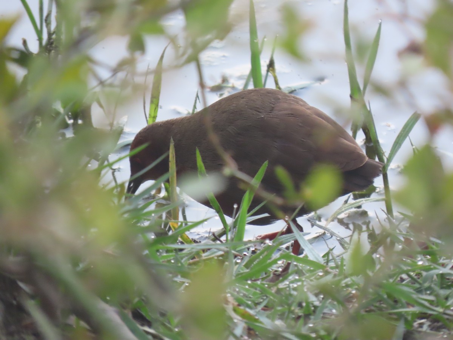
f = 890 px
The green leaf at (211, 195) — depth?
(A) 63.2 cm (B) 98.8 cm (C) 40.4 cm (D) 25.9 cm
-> (A)
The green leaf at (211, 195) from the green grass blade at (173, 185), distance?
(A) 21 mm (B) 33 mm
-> (B)
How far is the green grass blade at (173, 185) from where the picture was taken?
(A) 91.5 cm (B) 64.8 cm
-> (B)
